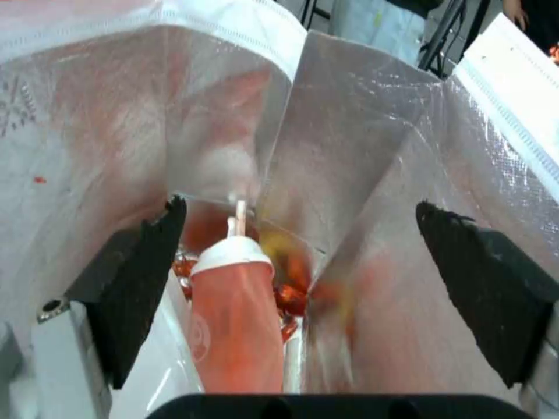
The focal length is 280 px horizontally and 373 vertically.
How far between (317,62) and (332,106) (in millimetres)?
30

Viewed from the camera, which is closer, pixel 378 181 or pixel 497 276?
pixel 497 276

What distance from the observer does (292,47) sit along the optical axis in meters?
0.192

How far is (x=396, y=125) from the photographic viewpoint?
8.73 inches

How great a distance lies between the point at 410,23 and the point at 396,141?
0.887 meters

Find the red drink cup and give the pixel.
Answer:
(236, 319)

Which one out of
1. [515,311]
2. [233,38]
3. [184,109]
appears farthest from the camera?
[184,109]

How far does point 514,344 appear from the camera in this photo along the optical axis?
79mm

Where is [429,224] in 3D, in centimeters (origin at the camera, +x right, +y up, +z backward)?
(6.4, -0.4, -12.0)

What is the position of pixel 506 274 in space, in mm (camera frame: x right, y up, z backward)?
(65, -13, -81)

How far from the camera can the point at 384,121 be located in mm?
221

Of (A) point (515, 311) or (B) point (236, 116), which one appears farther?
(B) point (236, 116)

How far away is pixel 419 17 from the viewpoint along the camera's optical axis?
92.4 cm

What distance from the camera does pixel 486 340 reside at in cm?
8.9

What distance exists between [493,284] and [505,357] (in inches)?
0.62

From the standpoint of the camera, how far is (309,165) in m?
0.258

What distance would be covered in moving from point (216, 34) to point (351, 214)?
0.577ft

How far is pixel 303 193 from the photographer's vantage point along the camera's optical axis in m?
0.281
